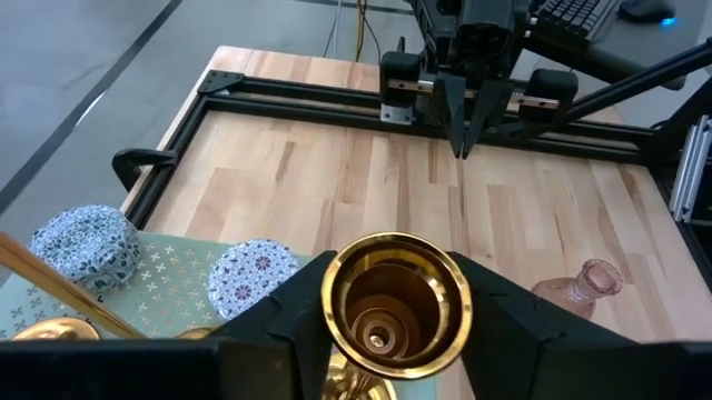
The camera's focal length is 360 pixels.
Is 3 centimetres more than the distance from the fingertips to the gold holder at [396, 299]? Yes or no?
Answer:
Yes.
